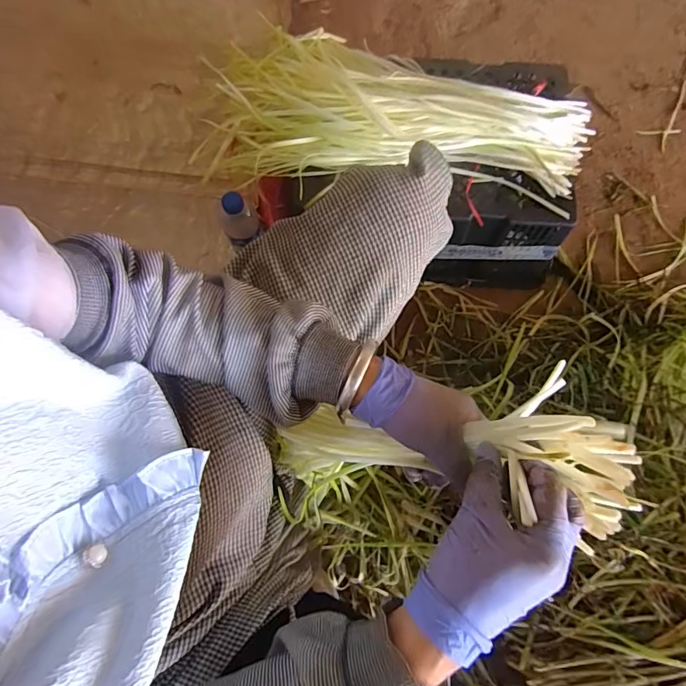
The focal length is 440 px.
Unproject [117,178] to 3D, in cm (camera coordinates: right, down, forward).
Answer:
(-43.1, -31.5, 84.1)

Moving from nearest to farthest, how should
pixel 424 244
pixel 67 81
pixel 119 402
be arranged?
pixel 119 402 < pixel 424 244 < pixel 67 81

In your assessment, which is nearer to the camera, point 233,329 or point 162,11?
point 233,329

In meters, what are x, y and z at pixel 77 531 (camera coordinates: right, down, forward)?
(-0.145, 0.103, 0.241)

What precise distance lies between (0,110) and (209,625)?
3.407 ft

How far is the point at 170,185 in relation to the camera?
83.5 centimetres

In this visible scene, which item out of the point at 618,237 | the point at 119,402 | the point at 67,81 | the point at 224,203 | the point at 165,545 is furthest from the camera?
the point at 67,81

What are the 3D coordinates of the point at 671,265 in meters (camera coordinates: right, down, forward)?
(0.582, -0.137, 0.779)

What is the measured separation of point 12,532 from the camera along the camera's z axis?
0.685ft

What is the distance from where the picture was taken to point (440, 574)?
0.251 metres

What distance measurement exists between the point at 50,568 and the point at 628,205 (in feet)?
3.176

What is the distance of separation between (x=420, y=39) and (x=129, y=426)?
983mm

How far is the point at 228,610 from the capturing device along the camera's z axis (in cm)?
38.9

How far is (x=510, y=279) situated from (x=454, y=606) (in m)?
0.636

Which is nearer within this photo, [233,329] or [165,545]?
[165,545]

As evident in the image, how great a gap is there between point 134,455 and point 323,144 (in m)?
0.511

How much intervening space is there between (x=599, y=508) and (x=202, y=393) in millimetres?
302

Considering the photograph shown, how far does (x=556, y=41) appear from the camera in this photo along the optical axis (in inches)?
35.82

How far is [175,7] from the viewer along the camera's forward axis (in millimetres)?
943

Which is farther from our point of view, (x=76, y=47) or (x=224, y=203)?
(x=76, y=47)

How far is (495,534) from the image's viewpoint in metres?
0.249

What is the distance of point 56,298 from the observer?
0.246 meters

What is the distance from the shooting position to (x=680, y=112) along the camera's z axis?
854 millimetres
